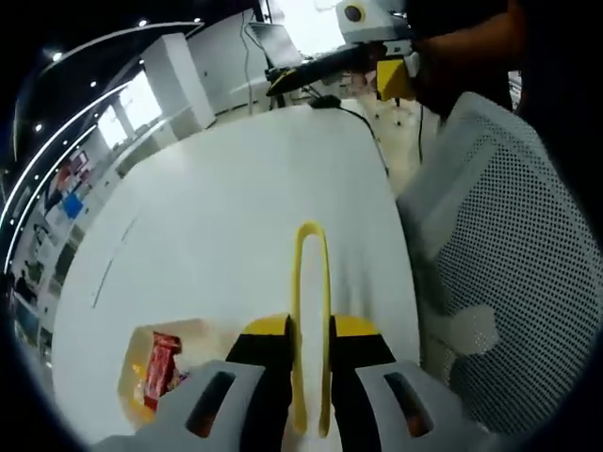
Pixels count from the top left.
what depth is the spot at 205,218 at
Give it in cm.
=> ~29.1 cm
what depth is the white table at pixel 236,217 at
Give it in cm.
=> ~27.6 cm
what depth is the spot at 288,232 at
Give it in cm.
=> ~23.8 cm
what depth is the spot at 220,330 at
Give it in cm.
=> ~17.2 cm
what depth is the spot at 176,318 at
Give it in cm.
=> ~18.6 cm
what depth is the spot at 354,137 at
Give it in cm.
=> ~36.5 cm
